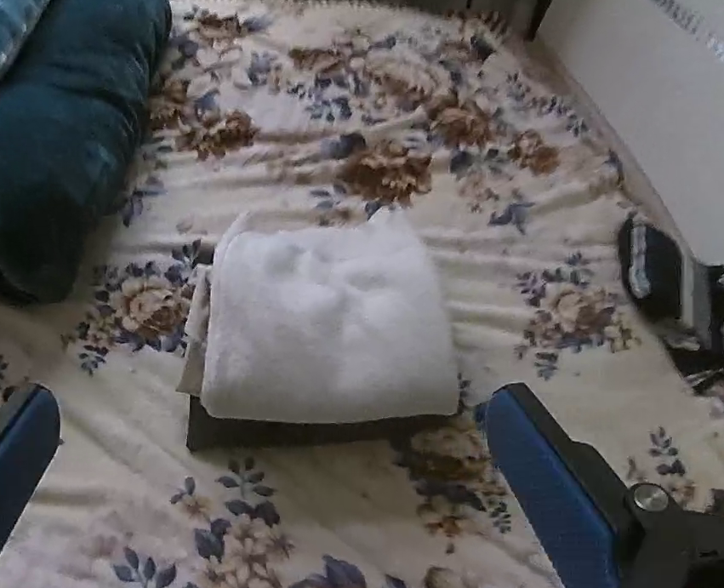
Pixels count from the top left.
(1) how far away is point (161, 507) from the camera in this shot
Answer in m. Tell me briefly.
Solution: Somewhere near 0.465 m.
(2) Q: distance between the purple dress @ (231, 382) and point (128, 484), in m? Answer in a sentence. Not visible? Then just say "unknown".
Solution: unknown
(3) Locate a folded white cloth with one point. Not visible? Then just say "unknown".
Solution: (326, 321)
